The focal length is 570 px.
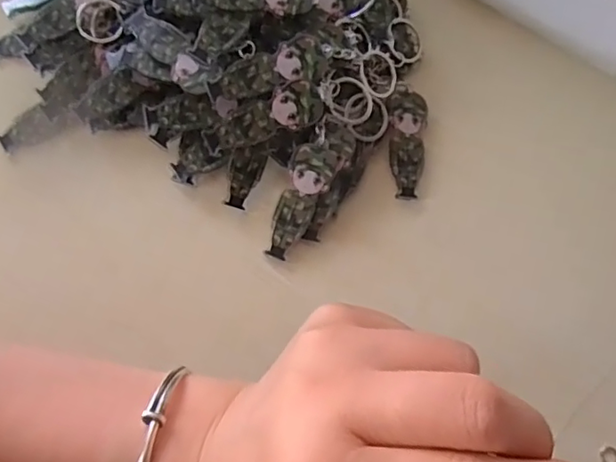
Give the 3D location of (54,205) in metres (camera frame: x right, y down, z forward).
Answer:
(-0.128, -0.013, 0.288)

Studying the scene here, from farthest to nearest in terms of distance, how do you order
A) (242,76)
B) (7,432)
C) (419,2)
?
1. (419,2)
2. (242,76)
3. (7,432)

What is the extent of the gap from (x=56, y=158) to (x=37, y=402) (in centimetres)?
14.1

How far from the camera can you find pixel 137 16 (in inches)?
11.36

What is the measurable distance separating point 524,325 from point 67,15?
0.283m

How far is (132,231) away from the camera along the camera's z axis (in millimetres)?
286

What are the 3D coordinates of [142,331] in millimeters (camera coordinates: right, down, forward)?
(-77, 46, 269)

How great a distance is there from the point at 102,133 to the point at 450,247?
0.189 metres

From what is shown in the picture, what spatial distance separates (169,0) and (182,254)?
0.127 meters

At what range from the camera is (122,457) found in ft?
0.639

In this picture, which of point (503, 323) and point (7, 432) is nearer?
point (7, 432)

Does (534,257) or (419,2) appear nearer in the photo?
(534,257)

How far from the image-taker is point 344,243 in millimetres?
290

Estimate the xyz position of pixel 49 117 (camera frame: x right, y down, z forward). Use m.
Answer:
(-0.135, -0.060, 0.294)

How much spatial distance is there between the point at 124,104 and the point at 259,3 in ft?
0.283

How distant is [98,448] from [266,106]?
162mm

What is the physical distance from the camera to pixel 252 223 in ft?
0.946

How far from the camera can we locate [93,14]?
0.303m

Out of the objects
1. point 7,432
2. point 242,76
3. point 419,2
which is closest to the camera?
point 7,432

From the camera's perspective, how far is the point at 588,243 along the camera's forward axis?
295 millimetres

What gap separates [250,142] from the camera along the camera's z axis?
28.1cm

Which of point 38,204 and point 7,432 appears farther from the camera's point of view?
point 38,204

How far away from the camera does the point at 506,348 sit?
27.5cm
